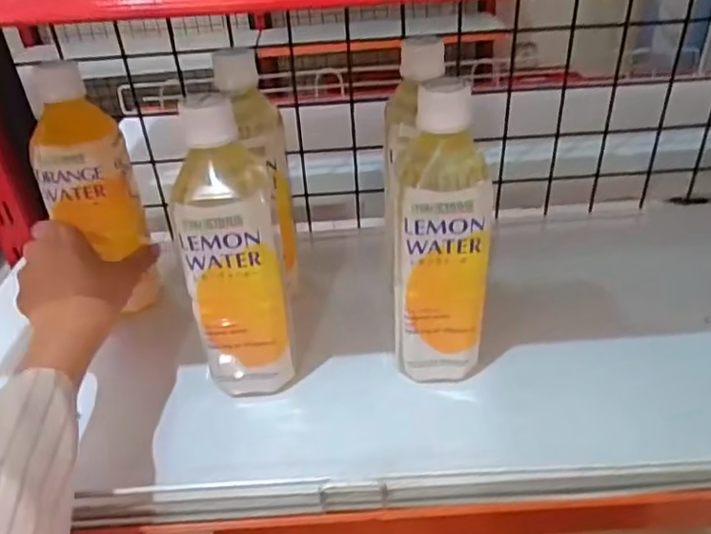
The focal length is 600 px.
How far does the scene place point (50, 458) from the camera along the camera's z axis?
291 mm

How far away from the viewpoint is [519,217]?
0.654m

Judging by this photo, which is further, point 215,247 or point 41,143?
point 41,143

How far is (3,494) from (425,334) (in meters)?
0.255

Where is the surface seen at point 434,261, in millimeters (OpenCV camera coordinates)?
(49, -3, 376)

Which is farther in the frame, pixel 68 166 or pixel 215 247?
pixel 68 166

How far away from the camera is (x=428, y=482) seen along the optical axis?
34.5cm

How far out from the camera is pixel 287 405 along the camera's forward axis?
1.386 feet

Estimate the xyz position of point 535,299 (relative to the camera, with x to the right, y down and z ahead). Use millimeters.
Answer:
(207, 38, 695)

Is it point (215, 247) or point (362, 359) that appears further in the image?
point (362, 359)

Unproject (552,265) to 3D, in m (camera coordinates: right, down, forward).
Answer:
(0.219, -0.002, 0.673)

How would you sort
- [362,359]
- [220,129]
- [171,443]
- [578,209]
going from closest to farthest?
[220,129] → [171,443] → [362,359] → [578,209]

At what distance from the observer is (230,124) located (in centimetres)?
34.6

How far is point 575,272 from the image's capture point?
26.65 inches

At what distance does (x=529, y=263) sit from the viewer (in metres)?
0.680

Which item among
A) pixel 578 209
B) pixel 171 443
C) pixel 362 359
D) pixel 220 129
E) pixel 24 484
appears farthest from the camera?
pixel 578 209

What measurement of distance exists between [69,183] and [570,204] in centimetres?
47.9

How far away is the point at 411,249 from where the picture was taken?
1.214 feet

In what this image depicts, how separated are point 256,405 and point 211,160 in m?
0.175

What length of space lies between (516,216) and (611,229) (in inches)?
4.06

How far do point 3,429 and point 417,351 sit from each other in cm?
24.9

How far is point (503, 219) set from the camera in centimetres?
66.3

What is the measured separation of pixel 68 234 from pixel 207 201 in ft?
0.478
